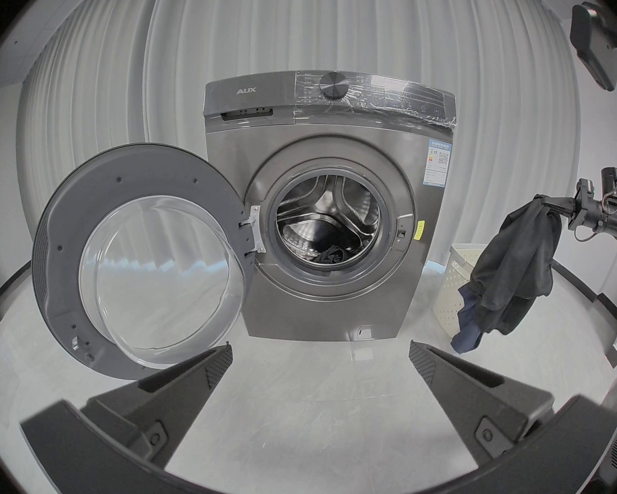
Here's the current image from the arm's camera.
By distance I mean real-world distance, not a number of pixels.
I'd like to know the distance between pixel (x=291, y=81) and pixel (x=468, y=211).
around 1233mm
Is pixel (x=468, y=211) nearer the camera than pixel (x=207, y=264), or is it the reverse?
pixel (x=207, y=264)
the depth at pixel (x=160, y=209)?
around 251mm
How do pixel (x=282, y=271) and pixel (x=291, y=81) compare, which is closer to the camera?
pixel (x=291, y=81)
